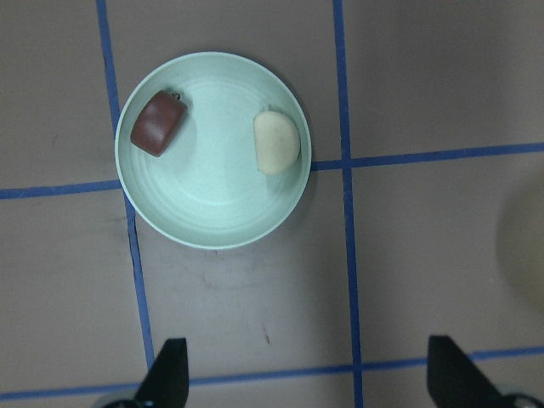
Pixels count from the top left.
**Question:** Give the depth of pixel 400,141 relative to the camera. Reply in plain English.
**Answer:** Around 16.9 inches.

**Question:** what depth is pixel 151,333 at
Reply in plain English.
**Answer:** Pixel 151,333 sits about 18.1 inches away.

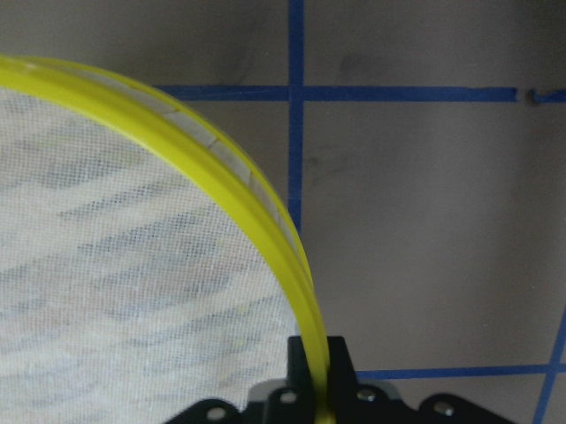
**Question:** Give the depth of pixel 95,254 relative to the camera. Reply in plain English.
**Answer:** Around 6.1 inches.

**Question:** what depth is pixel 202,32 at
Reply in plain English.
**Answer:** Pixel 202,32 sits about 9.4 inches away.

